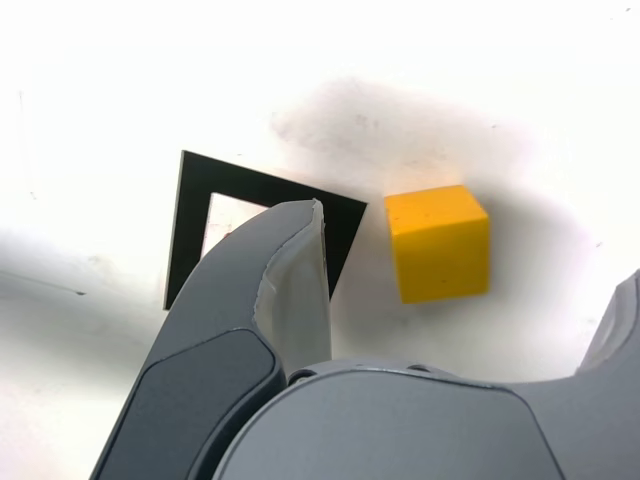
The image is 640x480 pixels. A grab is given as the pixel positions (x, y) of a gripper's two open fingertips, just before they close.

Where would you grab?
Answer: [[366, 242], [493, 222]]

